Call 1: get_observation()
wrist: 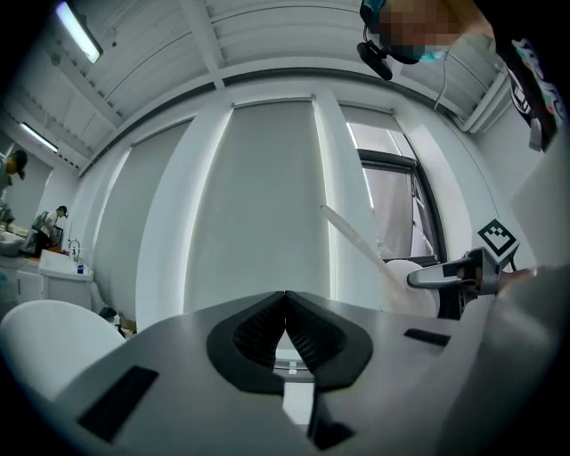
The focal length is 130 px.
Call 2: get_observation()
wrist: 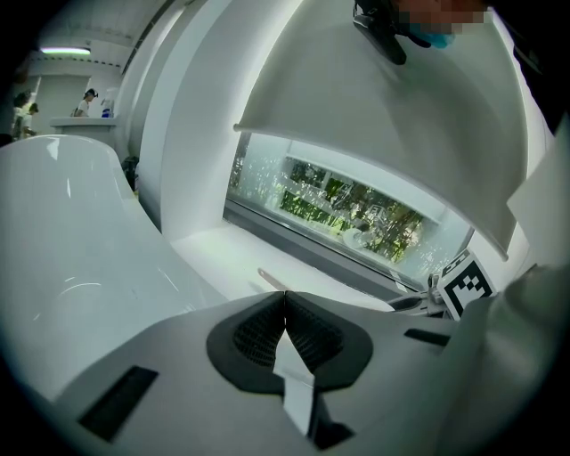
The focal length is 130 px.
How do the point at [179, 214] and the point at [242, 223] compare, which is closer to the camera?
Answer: the point at [179, 214]
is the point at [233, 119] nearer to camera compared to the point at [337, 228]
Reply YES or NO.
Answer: YES
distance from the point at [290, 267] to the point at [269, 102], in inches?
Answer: 17.1 inches
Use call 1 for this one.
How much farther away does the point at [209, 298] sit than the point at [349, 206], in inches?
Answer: 4.7 inches
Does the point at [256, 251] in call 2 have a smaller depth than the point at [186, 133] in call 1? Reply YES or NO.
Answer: YES
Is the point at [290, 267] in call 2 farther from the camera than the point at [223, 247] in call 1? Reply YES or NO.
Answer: NO
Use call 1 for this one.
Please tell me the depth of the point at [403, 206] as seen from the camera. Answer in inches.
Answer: 39.3 inches
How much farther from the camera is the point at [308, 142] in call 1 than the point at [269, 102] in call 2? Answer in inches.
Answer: 25.2 inches
